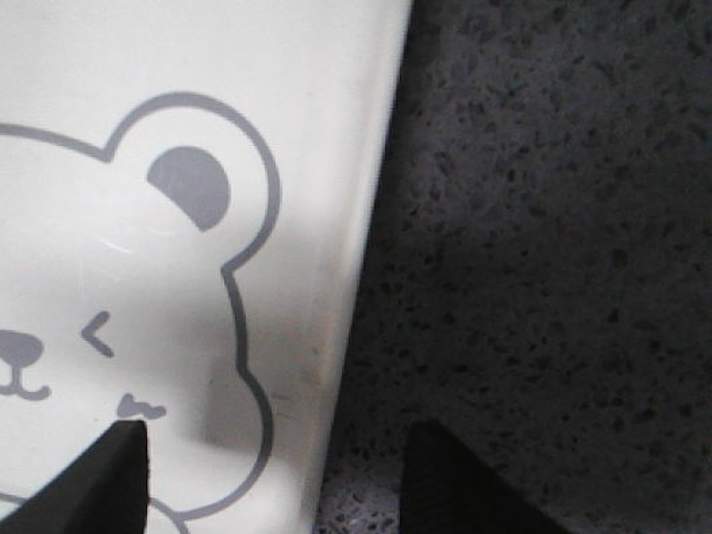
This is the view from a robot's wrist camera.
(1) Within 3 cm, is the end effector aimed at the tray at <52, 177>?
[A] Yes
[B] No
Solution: B
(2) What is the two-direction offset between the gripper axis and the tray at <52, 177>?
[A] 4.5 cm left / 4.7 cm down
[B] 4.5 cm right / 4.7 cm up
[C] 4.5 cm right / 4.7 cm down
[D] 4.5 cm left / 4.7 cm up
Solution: D
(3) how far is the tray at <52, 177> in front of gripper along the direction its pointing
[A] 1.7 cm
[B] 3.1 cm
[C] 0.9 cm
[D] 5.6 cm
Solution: B
